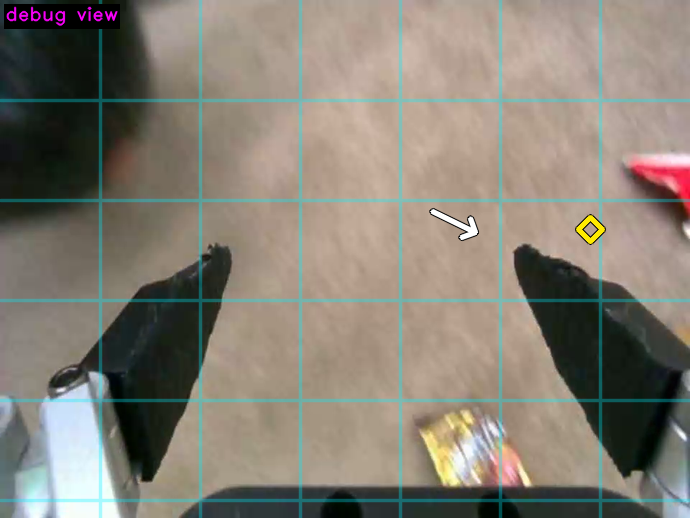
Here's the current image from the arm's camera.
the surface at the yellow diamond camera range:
0.431 m
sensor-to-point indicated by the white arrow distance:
0.427 m
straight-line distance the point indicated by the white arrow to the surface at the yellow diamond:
0.145 m
